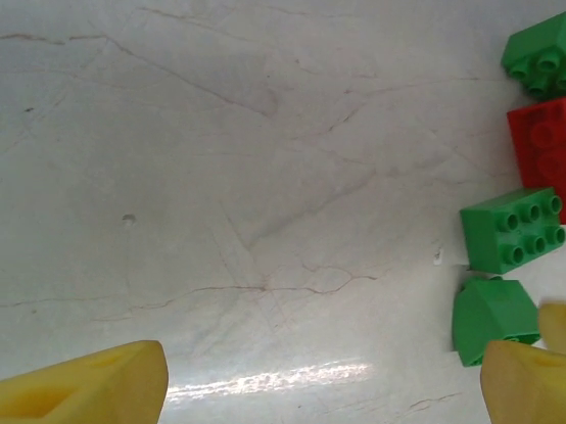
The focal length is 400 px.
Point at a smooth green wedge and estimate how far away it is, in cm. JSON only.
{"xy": [493, 318], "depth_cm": 17.7}
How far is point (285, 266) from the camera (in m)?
0.160
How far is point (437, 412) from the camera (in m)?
0.195
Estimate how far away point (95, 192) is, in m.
0.130
